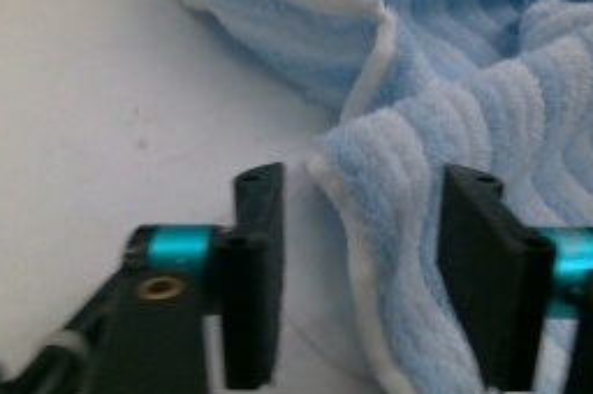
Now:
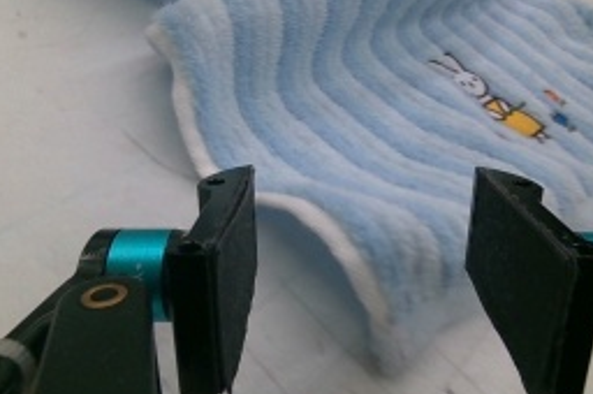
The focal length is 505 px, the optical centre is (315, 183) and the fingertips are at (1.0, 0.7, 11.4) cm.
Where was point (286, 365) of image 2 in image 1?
out of view
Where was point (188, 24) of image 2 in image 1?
[374, 170]
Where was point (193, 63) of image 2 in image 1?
[381, 233]
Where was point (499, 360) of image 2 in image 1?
out of view
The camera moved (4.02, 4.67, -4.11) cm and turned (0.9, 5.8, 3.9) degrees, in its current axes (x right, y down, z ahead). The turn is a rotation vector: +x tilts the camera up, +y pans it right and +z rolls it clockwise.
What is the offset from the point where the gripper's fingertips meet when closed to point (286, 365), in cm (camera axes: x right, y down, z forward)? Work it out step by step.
Same point in image 1: out of view, so can't triangulate
Depth by eye ≈ 12.4 cm
Right of the camera = (x - centre x) · depth / focal length = (286 - 315) · 12.4 / 505 = -0.7 cm
Down from the camera = (y - centre y) · depth / focal length = (365 - 183) · 12.4 / 505 = 4.5 cm
From the fingertips = (right, down, depth) - fingertips = (-0.7, 4.5, 12.4) - (1.0, 0.7, 11.4) = (-1.7, 3.8, 1.0) cm
Is that point where the fingertips would close? no
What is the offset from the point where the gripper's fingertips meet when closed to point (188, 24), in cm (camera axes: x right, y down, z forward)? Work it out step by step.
Same point in image 1: (374, 170)
Lens distortion: small
Corrected for the turn = (374, 170) rotated by (-0.9, -5.8, -3.9) degrees = (322, 176)
Parallax in y = 176 - 24 = 152 px
Pixels from centre = 176 - 183 = -7 px
Depth = (focal length · move down - pixels from centre · move ahead) / parallax = (505 · 4.67 - (-7) · (-4.11)) / 152 = (2358.35 - 28.77) / 152 = 2329.58 / 152 = 15.3 cm
Right of the camera = (x - centre x) · depth / focal length = (188 - 315) · 15.3 / 505 = -3.8 cm
Down from the camera = (y - centre y) · depth / focal length = (24 - 183) · 15.3 / 505 = -4.8 cm
From the fingertips = (right, down, depth) - fingertips = (-3.8, -4.8, 15.3) - (1.0, 0.7, 11.4) = (-4.8, -5.5, 3.9) cm
Is that point where the fingertips would close? no
